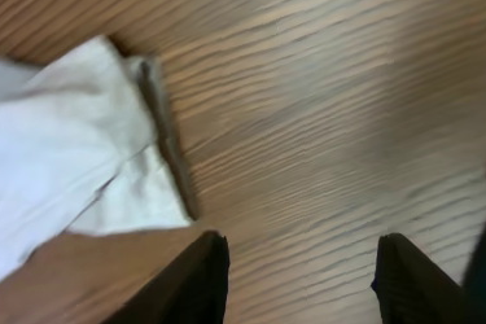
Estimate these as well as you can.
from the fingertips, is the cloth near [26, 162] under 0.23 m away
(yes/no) no
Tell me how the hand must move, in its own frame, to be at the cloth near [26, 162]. left by 0.211 m, down by 0.105 m and forward by 0.198 m
